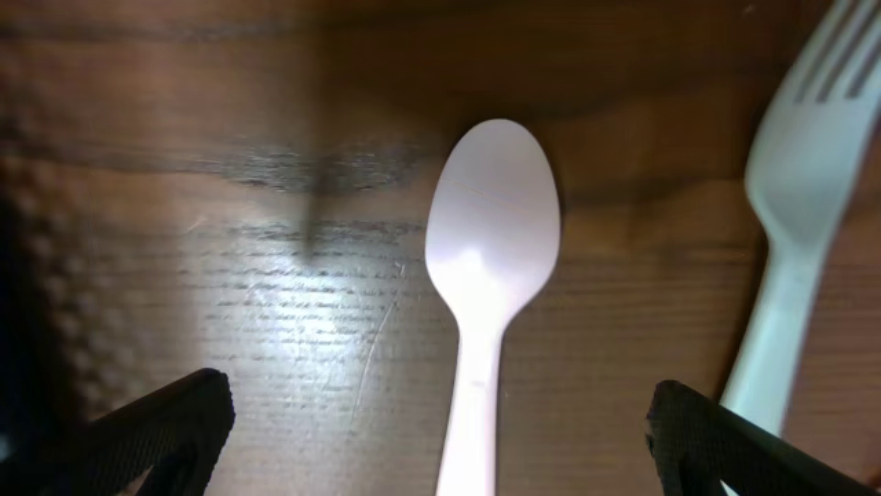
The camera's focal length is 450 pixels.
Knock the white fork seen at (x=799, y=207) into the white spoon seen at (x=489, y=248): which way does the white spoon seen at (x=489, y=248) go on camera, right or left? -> left
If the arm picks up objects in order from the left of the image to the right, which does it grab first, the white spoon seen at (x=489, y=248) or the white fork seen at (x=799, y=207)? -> the white spoon
